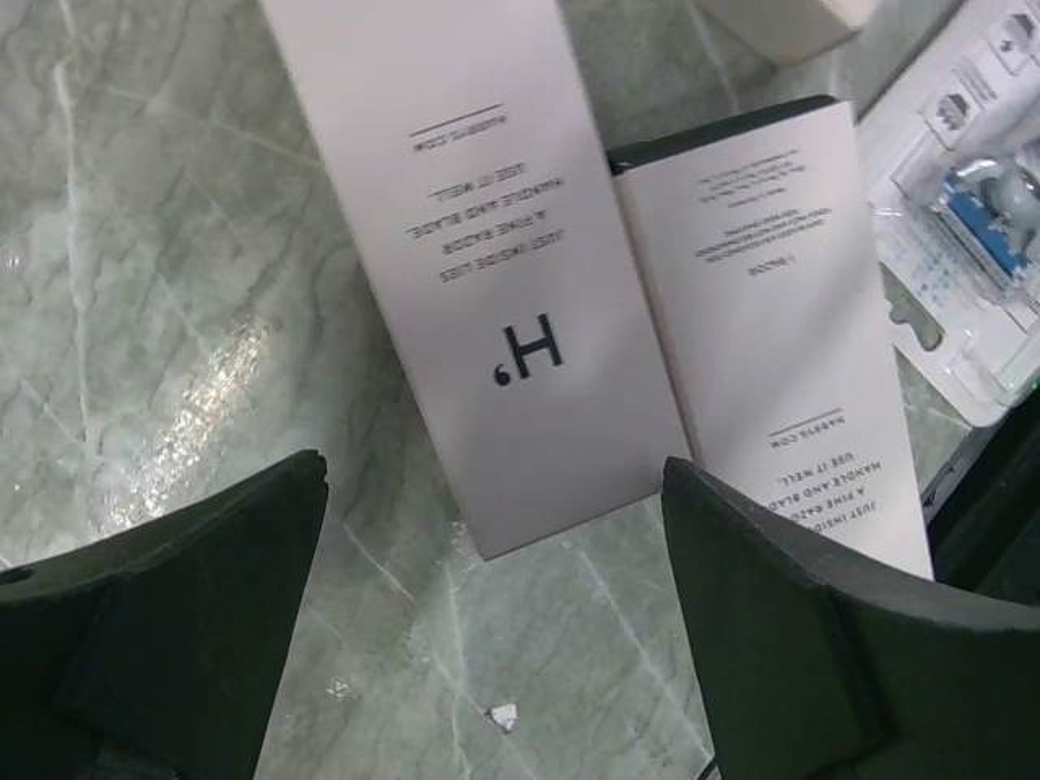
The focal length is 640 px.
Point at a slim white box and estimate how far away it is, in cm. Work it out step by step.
Location: (446, 106)
Opposite edges: (372, 281), (611, 188)
Size in pixels = √((611 − 372)² + (281 − 188)²) = 256 px
Actual size ≈ 5.5 cm
Depth = focal length × actual size / size in pixels = 640 × 5.5 / 256 = 13.8 cm
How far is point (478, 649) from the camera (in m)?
0.190
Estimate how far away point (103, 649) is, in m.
0.070
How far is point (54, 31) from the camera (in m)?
0.144
